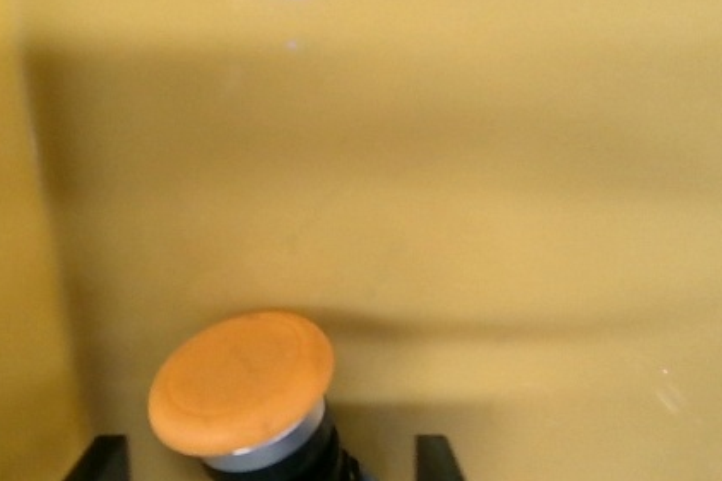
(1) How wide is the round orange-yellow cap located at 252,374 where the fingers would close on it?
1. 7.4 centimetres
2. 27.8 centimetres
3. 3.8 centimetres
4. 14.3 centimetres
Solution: 3.
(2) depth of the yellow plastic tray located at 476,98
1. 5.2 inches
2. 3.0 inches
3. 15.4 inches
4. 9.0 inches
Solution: 1.
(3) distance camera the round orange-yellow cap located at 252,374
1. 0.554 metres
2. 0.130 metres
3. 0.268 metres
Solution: 2.
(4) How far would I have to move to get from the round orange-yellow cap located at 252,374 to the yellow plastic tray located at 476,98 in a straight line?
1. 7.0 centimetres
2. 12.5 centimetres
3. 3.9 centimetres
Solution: 1.
